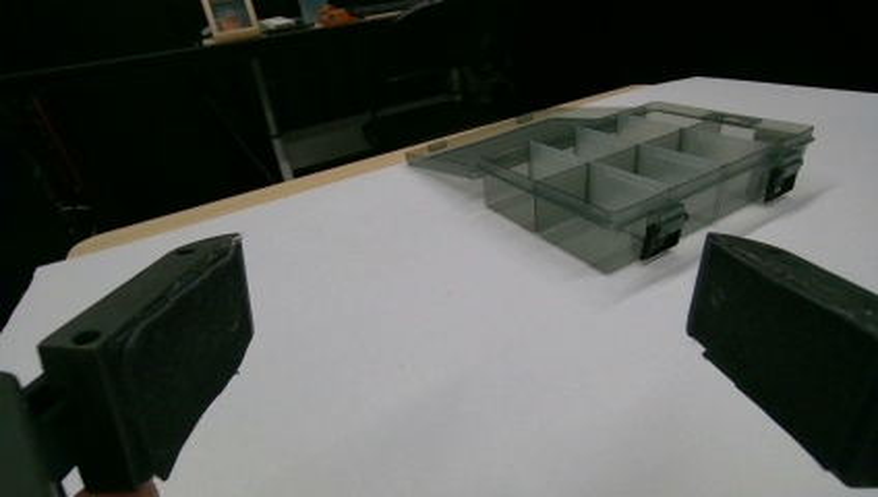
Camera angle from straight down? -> 59°
